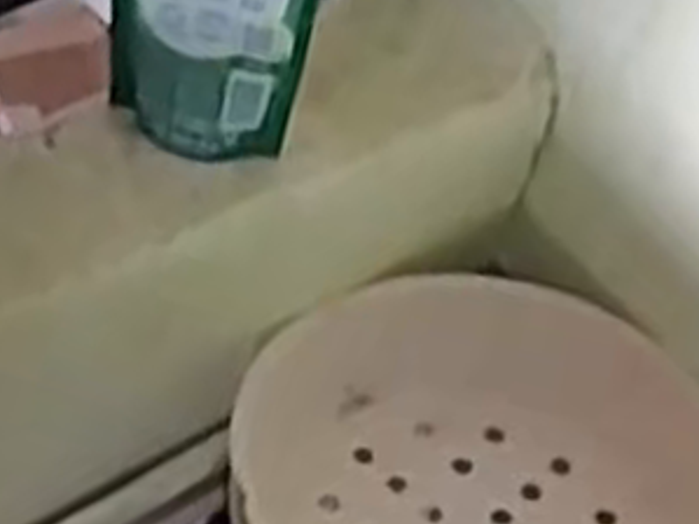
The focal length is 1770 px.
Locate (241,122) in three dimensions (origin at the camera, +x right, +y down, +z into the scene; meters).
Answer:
(-0.044, -0.057, 0.724)

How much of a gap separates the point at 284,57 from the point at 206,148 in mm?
55

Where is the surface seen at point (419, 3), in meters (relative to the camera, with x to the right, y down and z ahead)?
(0.032, -0.119, 0.817)

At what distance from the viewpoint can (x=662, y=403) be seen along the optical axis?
87.6 centimetres

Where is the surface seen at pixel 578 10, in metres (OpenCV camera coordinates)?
(0.099, -0.109, 0.776)

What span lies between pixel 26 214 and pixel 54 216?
0.038 feet

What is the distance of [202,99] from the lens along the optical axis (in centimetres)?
71.7

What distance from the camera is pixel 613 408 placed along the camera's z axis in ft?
2.87

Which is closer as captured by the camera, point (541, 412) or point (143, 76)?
point (143, 76)

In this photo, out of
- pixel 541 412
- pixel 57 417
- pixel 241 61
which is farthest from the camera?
pixel 541 412

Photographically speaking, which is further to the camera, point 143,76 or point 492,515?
point 492,515

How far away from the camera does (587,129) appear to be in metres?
0.81

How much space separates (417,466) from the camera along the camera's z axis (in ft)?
2.77

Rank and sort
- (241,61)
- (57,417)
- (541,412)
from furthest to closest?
(541,412) > (57,417) > (241,61)

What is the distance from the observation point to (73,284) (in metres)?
0.70

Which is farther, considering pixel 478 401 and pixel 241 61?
pixel 478 401

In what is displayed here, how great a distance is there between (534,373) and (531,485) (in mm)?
66

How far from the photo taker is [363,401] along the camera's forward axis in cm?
86.5

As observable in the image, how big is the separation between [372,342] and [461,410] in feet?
0.18

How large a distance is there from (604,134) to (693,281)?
0.249 ft

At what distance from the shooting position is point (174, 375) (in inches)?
32.03

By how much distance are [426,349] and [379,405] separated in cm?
4.2

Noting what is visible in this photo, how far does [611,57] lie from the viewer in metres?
0.77
